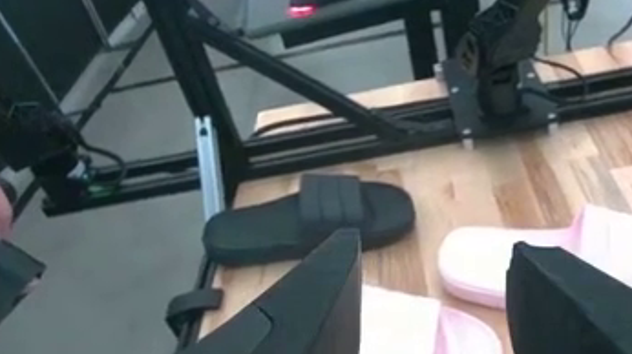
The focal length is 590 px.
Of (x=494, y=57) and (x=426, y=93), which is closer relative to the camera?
(x=494, y=57)

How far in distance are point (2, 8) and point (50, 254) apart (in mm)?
1413

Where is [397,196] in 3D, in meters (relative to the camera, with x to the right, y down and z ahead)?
(0.093, 0.021, 0.666)

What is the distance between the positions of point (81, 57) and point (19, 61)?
0.56m

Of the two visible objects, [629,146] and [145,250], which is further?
[145,250]

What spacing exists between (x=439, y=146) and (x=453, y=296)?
252 millimetres

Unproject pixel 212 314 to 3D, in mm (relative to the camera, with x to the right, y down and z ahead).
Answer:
(-105, 143, 635)

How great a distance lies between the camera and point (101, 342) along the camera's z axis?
198.2 centimetres

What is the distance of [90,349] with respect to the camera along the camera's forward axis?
1966 millimetres

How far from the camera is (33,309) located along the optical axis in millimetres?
2211

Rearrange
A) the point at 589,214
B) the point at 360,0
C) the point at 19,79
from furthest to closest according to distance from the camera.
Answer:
1. the point at 19,79
2. the point at 360,0
3. the point at 589,214

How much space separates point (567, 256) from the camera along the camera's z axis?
8.9 cm

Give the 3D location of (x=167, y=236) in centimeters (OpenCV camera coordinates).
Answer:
(-55.8, 22.3, 233.5)

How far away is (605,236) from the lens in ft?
1.60

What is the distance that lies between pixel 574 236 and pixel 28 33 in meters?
3.36

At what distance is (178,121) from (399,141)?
8.071 feet

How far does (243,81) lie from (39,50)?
1199mm

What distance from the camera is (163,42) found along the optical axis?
0.70 m

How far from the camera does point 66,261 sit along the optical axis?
2.39 m

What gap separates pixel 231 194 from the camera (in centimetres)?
78.8

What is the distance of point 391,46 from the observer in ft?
9.84

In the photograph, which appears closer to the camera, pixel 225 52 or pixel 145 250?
pixel 225 52

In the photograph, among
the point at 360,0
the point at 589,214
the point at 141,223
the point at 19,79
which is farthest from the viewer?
the point at 19,79
